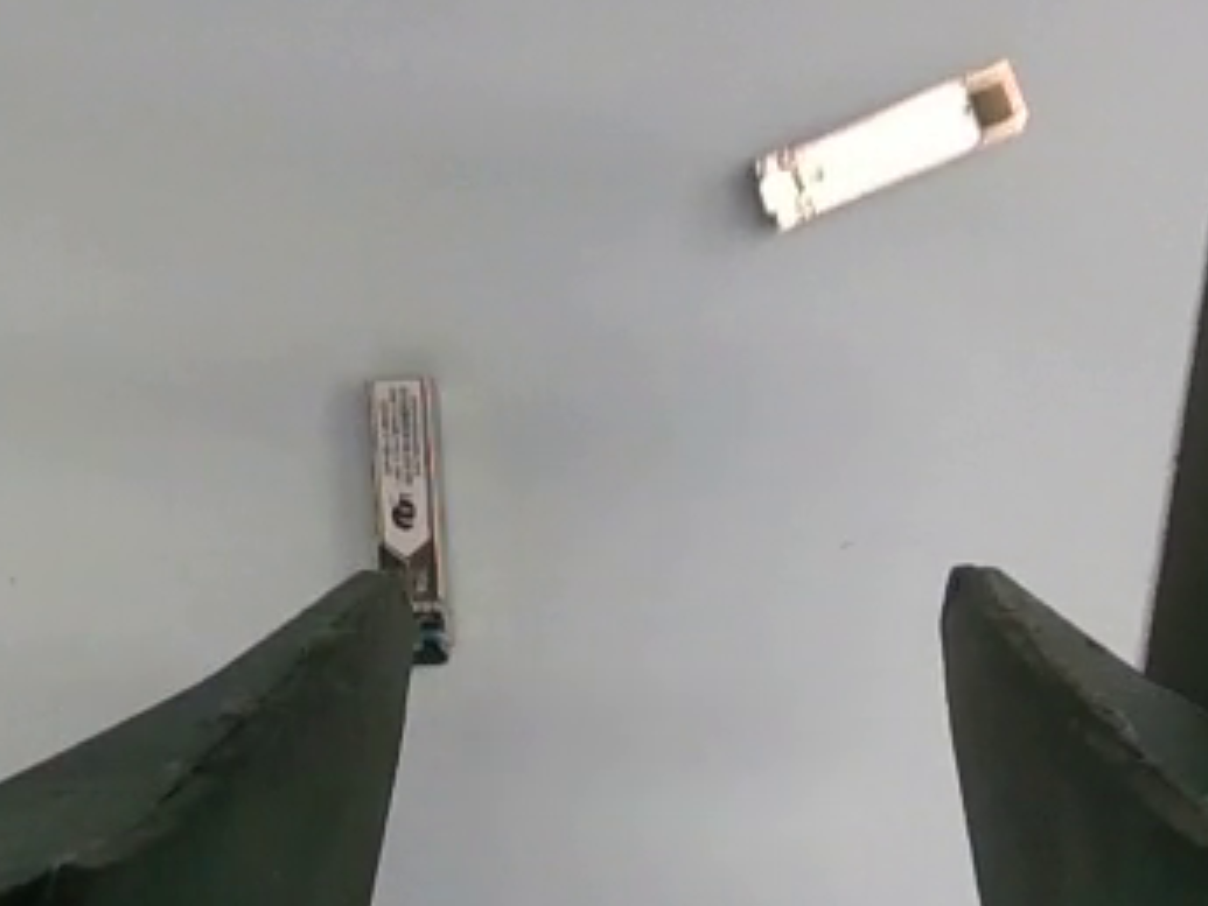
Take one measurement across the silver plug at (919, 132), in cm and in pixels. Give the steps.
Physical size ≈ 5.8 cm
Edge pixels: (756, 201), (1021, 90)
Size in pixels = √((1021 - 756)² + (201 - 90)²) = 287 px
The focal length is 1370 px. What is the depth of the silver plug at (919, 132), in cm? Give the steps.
Depth = focal length × physical size / size in pixels = 1370 × 5.8 / 287 = 27.7 cm
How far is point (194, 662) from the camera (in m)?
0.285
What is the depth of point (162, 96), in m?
0.272
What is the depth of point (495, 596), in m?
0.286
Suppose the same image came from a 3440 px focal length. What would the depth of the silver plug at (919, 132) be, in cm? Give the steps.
Depth = focal length × physical size / size in pixels = 3440 × 5.8 / 287 = 69.5 cm
